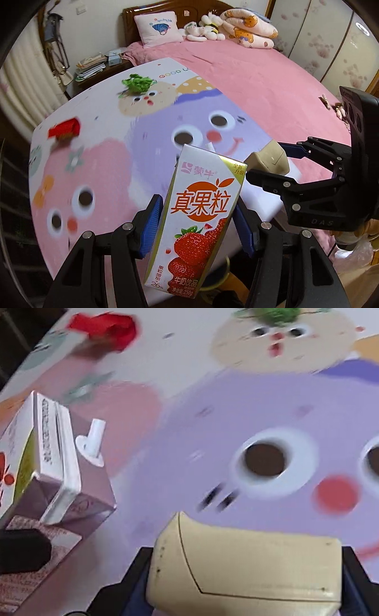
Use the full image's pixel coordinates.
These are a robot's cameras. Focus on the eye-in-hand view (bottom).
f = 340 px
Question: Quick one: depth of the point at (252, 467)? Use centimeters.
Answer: 28.8 cm

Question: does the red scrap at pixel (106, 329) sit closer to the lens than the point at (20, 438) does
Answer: No

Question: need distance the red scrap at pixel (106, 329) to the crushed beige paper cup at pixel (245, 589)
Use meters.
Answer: 0.446 m

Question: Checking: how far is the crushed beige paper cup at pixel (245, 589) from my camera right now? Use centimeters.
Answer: 10.4 cm

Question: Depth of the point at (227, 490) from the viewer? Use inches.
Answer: 11.1 in

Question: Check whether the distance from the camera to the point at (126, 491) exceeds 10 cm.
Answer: Yes

